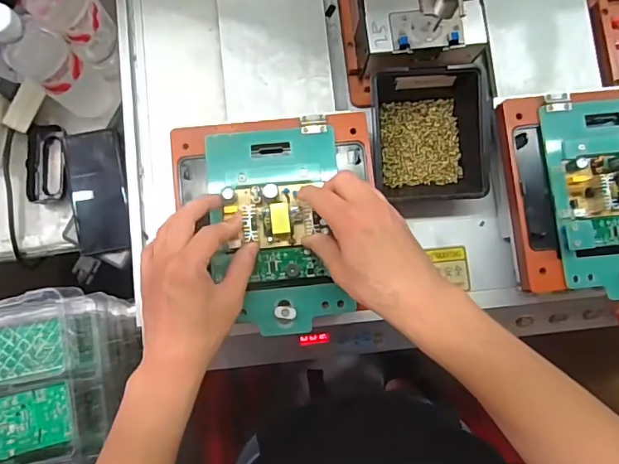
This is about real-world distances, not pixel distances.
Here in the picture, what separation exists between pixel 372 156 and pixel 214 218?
17.2 centimetres

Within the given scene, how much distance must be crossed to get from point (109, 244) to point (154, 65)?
252 mm

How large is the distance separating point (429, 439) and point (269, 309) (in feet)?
0.70

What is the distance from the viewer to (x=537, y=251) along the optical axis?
0.49 m

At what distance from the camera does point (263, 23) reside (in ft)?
1.81

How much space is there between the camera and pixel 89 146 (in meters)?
0.66

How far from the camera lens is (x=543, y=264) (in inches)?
19.35

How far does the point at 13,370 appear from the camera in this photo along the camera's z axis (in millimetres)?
562

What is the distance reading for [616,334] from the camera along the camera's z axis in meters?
0.77

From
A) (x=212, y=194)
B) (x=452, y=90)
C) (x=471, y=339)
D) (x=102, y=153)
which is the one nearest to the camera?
(x=471, y=339)

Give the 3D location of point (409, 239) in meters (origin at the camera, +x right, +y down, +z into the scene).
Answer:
(0.081, 0.006, 0.399)

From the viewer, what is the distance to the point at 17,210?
682 millimetres

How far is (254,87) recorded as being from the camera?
1.785ft

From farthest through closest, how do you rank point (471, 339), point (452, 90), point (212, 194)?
point (452, 90)
point (212, 194)
point (471, 339)

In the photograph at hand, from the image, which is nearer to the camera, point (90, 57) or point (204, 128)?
point (204, 128)

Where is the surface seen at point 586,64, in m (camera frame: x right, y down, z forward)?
(0.310, -0.188, 0.554)

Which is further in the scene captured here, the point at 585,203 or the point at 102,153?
the point at 102,153

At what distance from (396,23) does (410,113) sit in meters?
0.10

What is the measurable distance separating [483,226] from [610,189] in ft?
0.43

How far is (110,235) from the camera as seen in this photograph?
2.207ft

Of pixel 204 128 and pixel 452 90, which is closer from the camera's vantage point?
pixel 204 128

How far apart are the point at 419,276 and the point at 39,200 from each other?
550 millimetres

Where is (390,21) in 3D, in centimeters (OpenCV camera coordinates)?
(8.2, -21.3, 50.0)
